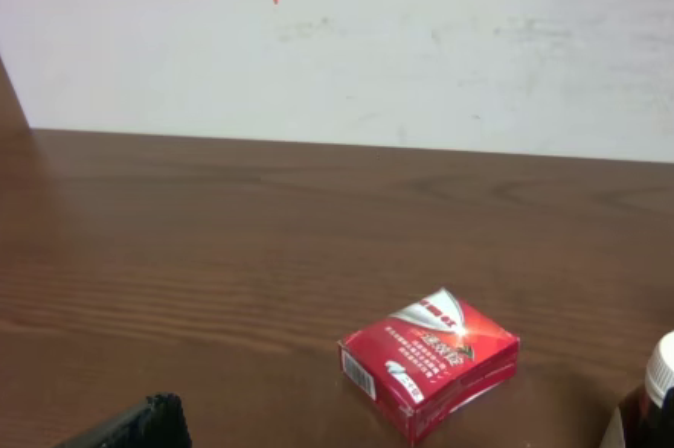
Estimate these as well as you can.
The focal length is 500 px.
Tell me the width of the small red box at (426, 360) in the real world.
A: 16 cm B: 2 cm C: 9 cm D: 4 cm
C
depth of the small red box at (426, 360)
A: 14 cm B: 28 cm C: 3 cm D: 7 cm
B
